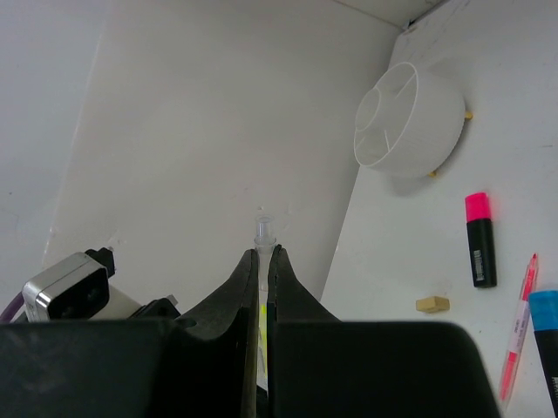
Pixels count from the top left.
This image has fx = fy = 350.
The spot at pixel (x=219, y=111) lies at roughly 68.4 centimeters from the camera.
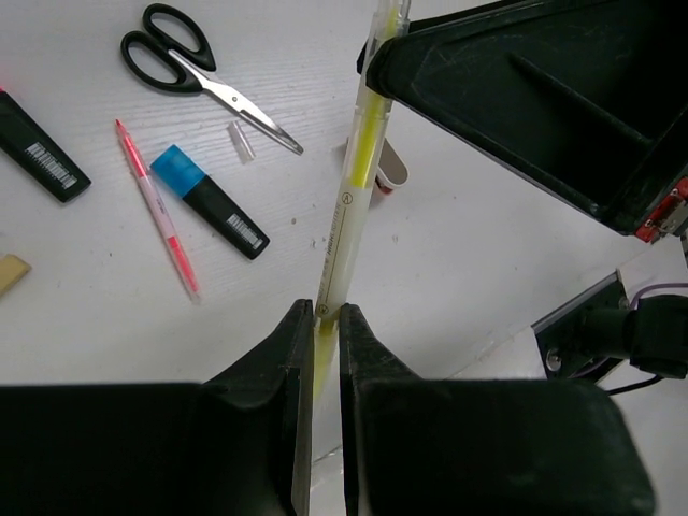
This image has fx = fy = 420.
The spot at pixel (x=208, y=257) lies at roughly 33.4 centimeters from the camera.
